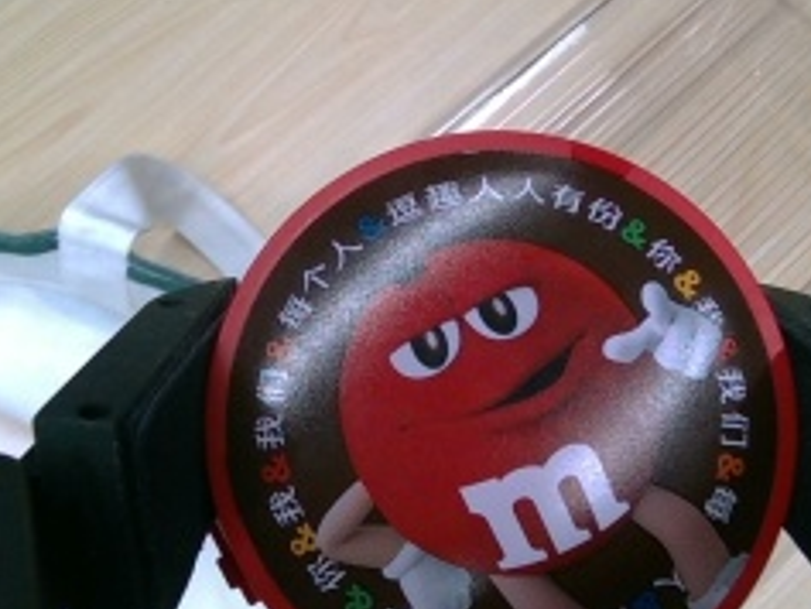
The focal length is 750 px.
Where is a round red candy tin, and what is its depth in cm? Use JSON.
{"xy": [501, 405], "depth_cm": 8.5}
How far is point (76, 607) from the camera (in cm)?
7.4
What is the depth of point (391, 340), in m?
0.085
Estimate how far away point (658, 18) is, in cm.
34.1
